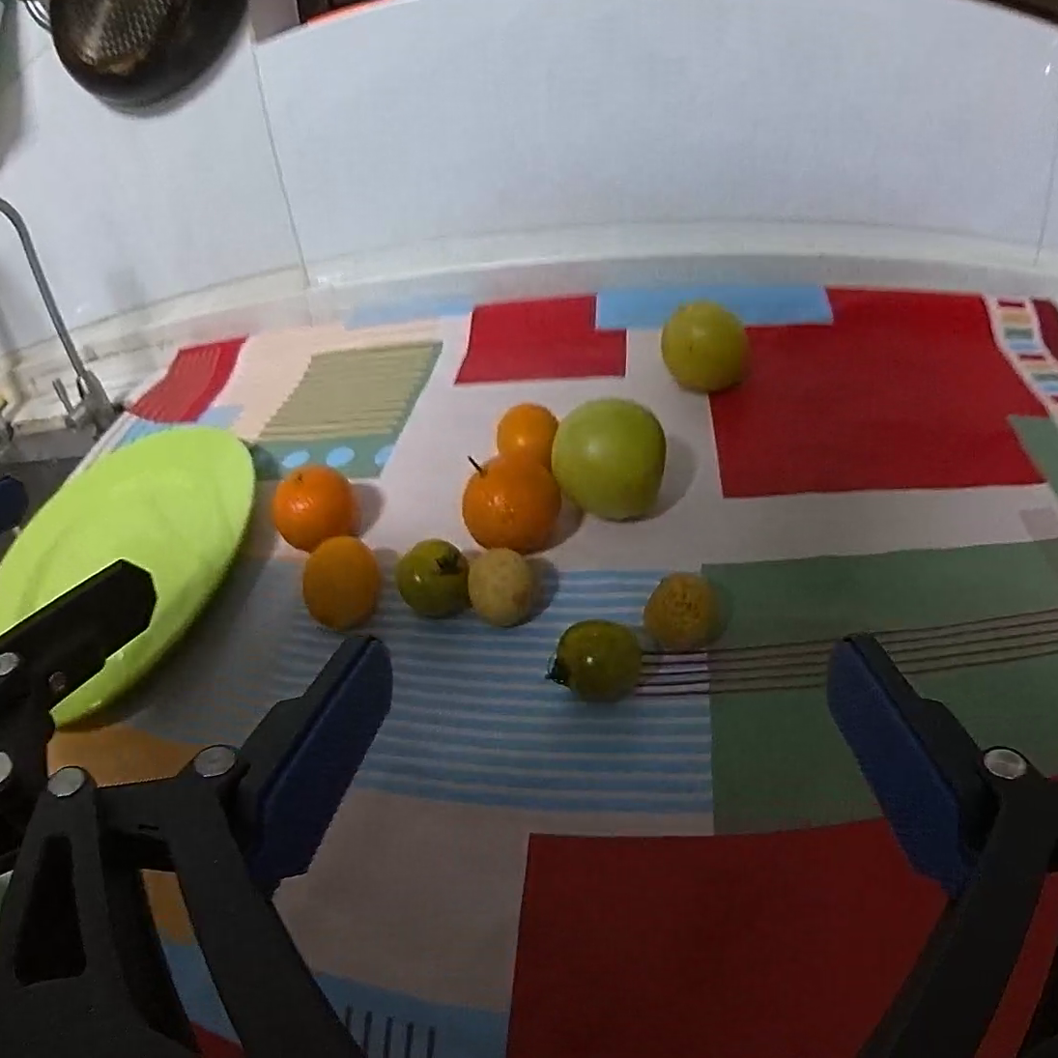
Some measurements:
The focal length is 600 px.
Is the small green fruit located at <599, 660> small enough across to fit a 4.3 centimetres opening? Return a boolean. True
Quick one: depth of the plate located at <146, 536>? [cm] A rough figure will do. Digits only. 26
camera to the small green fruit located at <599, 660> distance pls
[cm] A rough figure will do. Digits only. 18
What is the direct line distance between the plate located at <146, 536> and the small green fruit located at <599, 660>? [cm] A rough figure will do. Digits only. 27
